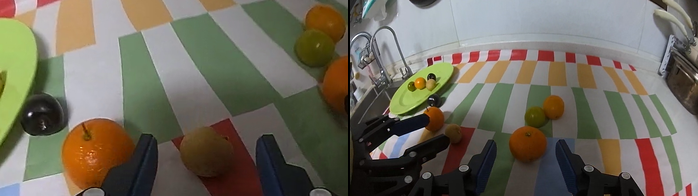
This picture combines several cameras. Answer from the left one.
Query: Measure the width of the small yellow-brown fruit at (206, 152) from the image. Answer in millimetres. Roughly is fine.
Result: 29 millimeters
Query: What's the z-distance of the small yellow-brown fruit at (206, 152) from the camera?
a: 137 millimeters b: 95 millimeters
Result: a
